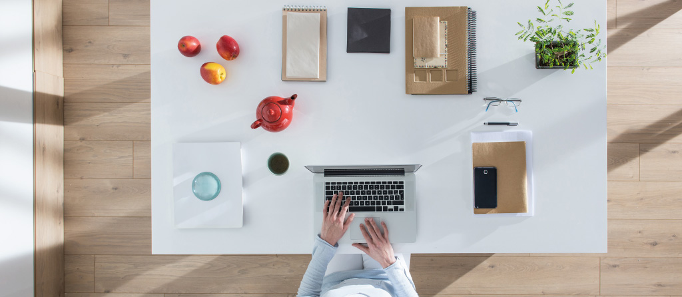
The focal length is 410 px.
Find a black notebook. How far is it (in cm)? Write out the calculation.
Position in the image: (369, 30)
Edge pixels: (365, 8), (372, 52)
Apparent span = sqrt((372 - 365)^2 + (52 - 8)^2) = 45 px
True span ≈ 14.4 cm
Distance from the camera = focal length * true span / apparent span = 410 * 14.4 / 45 = 131.2 cm
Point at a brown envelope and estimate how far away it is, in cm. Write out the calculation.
Position in the image: (505, 174)
Edge pixels: (495, 142), (515, 212)
Apparent span = sqrt((515 - 495)^2 + (212 - 142)^2) = 73 px
True span ≈ 23.6 cm
Distance from the camera = focal length * true span / apparent span = 410 * 23.6 / 73 = 132.5 cm
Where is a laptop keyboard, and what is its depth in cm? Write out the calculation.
Position in the image: (369, 195)
Edge pixels: (324, 190), (404, 199)
Apparent span = sqrt((404 - 324)^2 + (199 - 190)^2) = 81 px
True span ≈ 25.8 cm
Distance from the camera = focal length * true span / apparent span = 410 * 25.8 / 81 = 130.6 cm
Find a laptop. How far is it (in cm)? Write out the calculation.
Position in the image: (369, 198)
Edge pixels: (314, 183), (416, 209)
Apparent span = sqrt((416 - 314)^2 + (209 - 183)^2) = 105 px
True span ≈ 33.9 cm
Distance from the camera = focal length * true span / apparent span = 410 * 33.9 / 105 = 132.4 cm
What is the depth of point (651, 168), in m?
1.944
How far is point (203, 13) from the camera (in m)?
1.350
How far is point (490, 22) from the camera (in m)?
1.349
